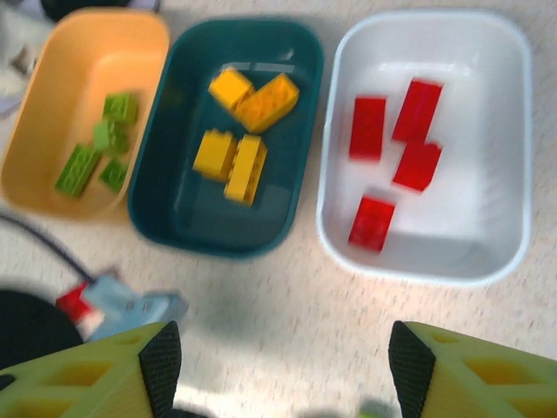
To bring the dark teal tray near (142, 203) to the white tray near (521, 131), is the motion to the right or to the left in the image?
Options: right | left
right
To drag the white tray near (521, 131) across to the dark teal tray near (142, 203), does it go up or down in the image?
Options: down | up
down
